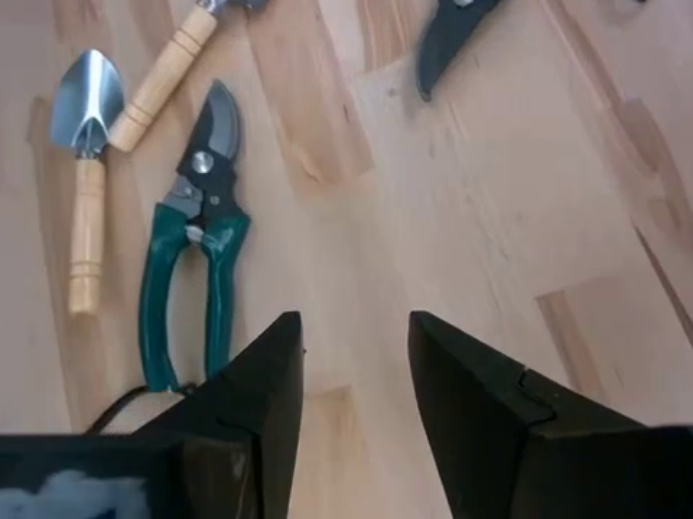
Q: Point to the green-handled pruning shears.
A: <221, 254>
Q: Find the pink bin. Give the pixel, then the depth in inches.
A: No pink bin in view, so I can't say.
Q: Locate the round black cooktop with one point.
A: I can't answer that: there isn't a round black cooktop in the photo.
